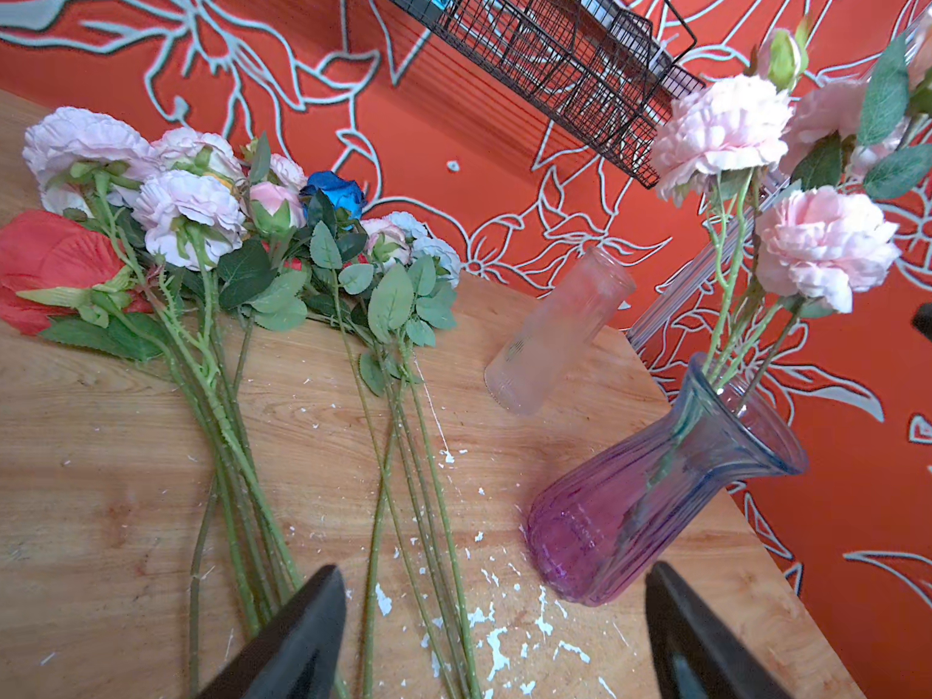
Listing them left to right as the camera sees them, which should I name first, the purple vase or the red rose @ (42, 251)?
The red rose
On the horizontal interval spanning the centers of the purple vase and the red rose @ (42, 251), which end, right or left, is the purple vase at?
Right
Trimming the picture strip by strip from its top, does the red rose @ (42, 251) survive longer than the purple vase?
No
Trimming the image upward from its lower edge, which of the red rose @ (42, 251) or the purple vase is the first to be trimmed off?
The purple vase
